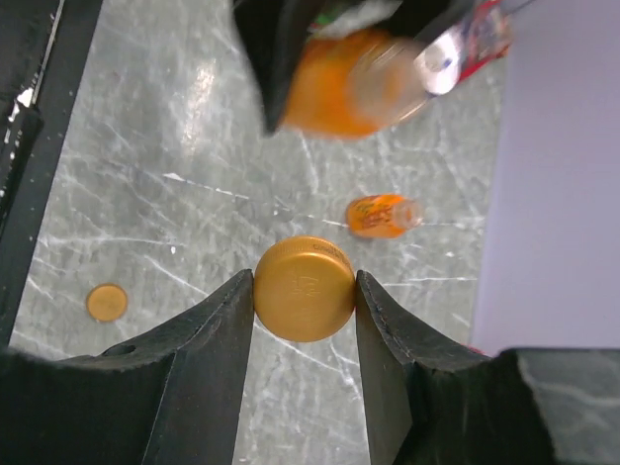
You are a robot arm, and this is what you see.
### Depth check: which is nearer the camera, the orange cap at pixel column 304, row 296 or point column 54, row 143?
I'd say the orange cap at pixel column 304, row 296.

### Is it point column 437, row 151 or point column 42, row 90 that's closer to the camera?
Looks like point column 42, row 90.

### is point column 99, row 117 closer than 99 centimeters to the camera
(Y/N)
Y.

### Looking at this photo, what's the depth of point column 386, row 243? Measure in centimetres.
Point column 386, row 243 sits about 63.5 centimeters away.

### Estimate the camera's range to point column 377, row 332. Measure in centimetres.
I'd estimate 8.9 centimeters.

